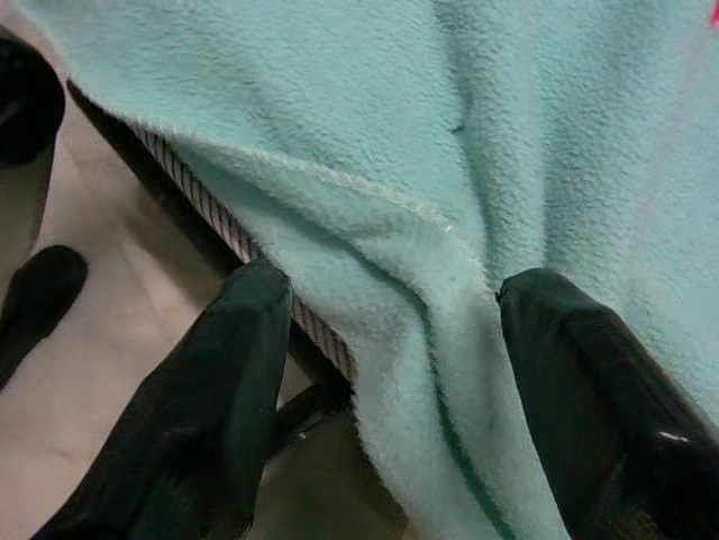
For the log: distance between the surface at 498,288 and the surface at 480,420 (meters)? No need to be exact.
0.03 meters
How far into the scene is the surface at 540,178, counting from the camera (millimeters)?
119 millimeters
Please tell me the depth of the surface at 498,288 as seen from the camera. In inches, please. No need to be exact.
5 inches
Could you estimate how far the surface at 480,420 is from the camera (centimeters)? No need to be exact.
11 centimeters
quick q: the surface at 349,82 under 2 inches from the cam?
no
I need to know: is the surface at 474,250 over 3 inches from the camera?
yes
